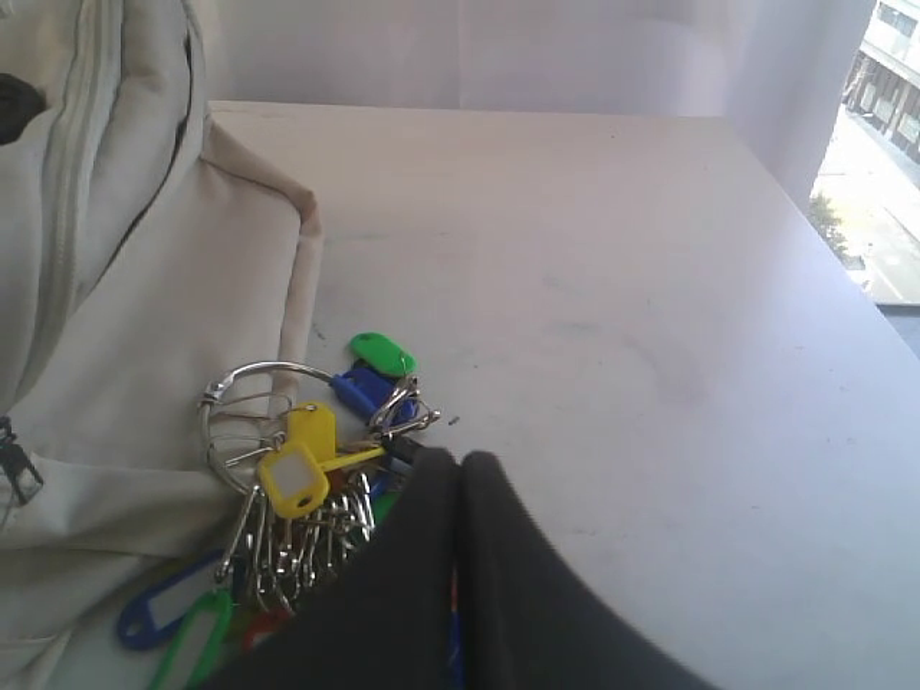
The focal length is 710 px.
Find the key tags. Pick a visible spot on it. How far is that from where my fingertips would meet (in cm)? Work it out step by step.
Where the fingertips would meet: at (454, 502), depth ~ 12.0 cm
Key tags: at (311, 475), depth ~ 27.7 cm
Ahead = object depth - fingertip depth = 27.7 - 12.0 = 15.7 cm
Right of the fingertips ~ -5.7 cm
Down from the fingertips ~ 3.1 cm
Distance = sqrt(ahead**2 + right**2 + down**2) = sqrt(15.7**2 + (-5.7)**2 + 3.1**2) = 17.0 cm
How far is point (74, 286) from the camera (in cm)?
19.5
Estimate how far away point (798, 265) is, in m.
0.482
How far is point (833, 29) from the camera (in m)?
0.707
